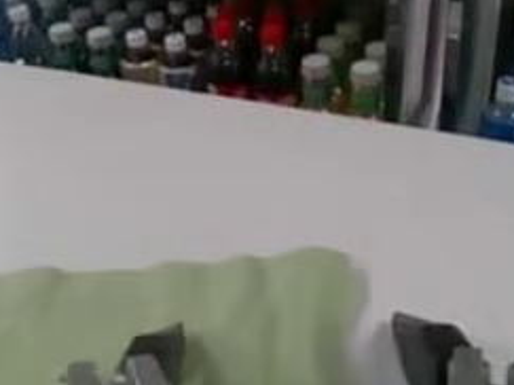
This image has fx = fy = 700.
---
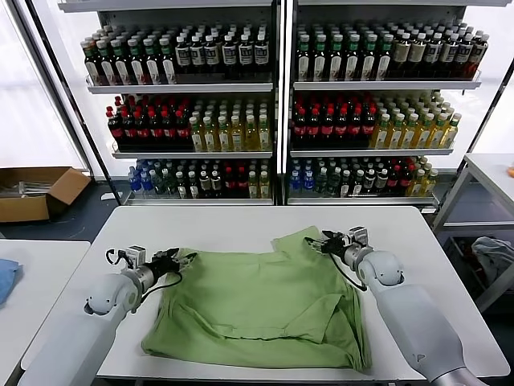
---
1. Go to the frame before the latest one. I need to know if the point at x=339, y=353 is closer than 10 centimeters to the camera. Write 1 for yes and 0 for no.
0
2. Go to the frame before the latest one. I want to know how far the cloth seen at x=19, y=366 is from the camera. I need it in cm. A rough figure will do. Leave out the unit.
23
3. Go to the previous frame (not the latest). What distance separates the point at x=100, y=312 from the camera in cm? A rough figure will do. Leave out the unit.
25
